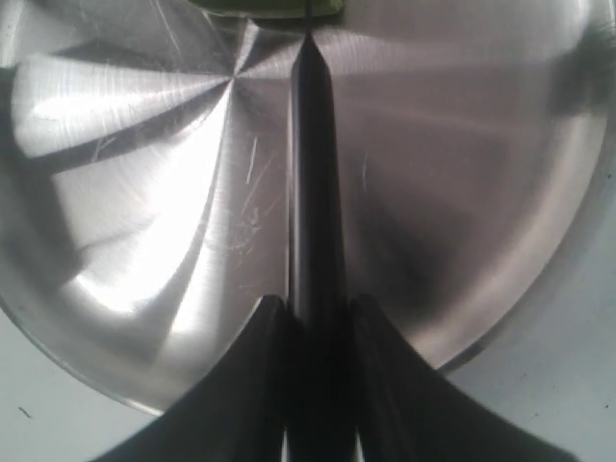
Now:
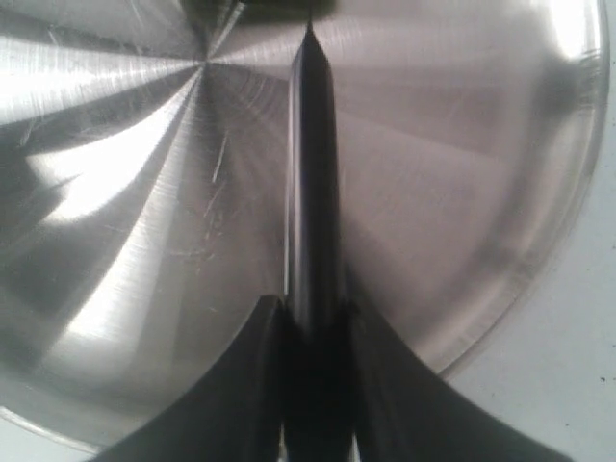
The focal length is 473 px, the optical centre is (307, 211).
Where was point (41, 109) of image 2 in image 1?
[105, 130]
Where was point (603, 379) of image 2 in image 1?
out of view
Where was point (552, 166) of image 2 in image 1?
[575, 143]
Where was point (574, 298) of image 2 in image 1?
[603, 274]
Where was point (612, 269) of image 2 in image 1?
out of view
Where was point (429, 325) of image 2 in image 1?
[454, 303]
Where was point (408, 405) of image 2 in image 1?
on the gripper
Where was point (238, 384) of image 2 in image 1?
on the gripper
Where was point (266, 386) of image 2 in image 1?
on the gripper
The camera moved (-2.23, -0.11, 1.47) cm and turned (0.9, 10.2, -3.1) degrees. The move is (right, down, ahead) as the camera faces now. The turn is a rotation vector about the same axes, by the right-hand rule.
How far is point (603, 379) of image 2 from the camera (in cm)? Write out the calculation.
In image 1: out of view, so can't triangulate
Estimated depth ≈ 16.4 cm
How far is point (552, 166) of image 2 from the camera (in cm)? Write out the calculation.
In image 1: (575, 143)
Lens distortion: small
With the camera's turn undone = (575, 143) rotated by (-0.9, -10.2, 3.1) degrees = (475, 167)
Shift in x = 475 - 552 = -77 px
Pixels from centre = 475 - 307 = 168 px
Depth = (focal length * move right - pixels from centre * move ahead) / shift = (473 * (-2.23) - 168 * 1.47) / (-77) = (-1054.79 - 246.96) / (-77) = -1301.75 / (-77) = 16.9 cm
